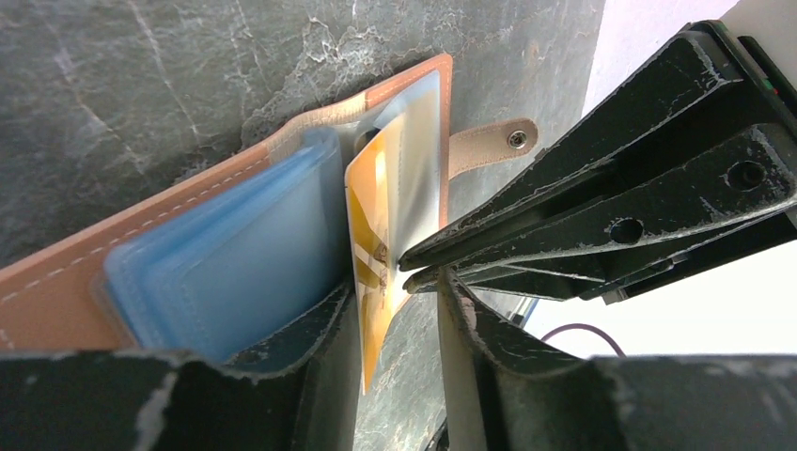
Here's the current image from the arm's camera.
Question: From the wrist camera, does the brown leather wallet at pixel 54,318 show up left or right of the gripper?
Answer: Left

